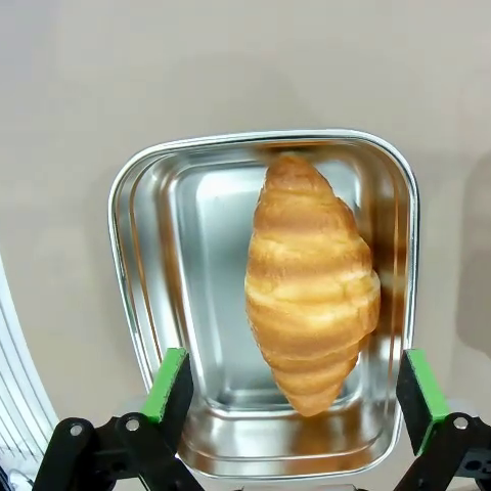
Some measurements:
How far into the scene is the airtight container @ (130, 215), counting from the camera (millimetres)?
I'd say 149 millimetres.
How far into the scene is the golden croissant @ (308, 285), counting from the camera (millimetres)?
I'd say 162 millimetres.
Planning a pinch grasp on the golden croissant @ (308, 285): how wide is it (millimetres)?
Something like 65 millimetres.
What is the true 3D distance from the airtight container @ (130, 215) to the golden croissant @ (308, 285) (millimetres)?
My estimate is 84 millimetres.
